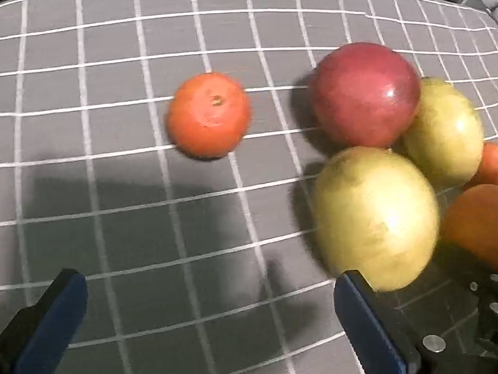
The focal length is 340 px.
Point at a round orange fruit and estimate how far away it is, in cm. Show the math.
Pixel: (209, 113)
Edge pixels: (191, 155), (226, 75)
Size in pixels = √((226 − 191)² + (155 − 75)²) = 87 px
Actual size ≈ 4.6 cm
Distance = focal length × actual size ÷ size in pixels = 340 × 4.6 ÷ 87 = 18.0 cm
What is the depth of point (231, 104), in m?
0.168
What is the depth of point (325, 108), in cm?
18.3
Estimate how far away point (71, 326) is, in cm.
9.1
